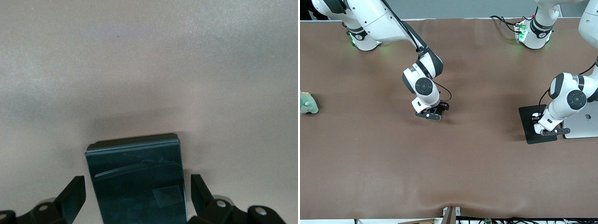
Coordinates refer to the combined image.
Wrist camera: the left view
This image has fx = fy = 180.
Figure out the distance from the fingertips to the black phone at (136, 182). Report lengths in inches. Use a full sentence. Right now, the black phone at (136, 182) is 1.2 inches from the gripper tips.
